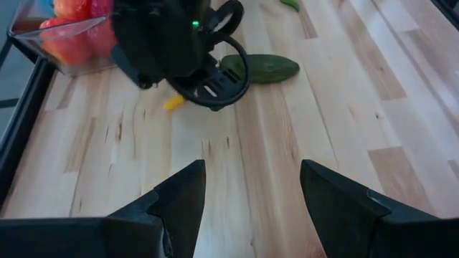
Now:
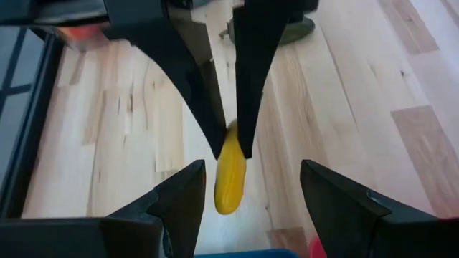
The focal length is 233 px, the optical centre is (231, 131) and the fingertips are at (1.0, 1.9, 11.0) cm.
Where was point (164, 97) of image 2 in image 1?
[153, 127]
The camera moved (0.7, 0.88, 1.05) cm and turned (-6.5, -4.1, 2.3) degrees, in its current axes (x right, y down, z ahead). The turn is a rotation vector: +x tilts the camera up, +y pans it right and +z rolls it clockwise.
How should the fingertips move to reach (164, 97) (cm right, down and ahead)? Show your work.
In image 1: (153, 127)
Lens distortion: small
Corrected for the turn = (153, 127) rotated by (6.5, 4.1, -2.3) degrees = (170, 104)
Disparity in y = 104 - 97 = 7 px, too small to triangulate
Depth ~ 34.3 cm
Right of the camera = (x - centre x) * depth / focal length = (164 - 231) * 34.3 / 233 = -9.9 cm
Down from the camera = (y - centre y) * depth / focal length = (97 - 131) * 34.3 / 233 = -5.0 cm
Offset = (right, down, depth) - fingertips = (-9.9, -5.0, 34.3) - (1.0, 1.9, 11.0) = (-10.9, -6.9, 23.3) cm
If I closed now, would that point be between the fingertips? no
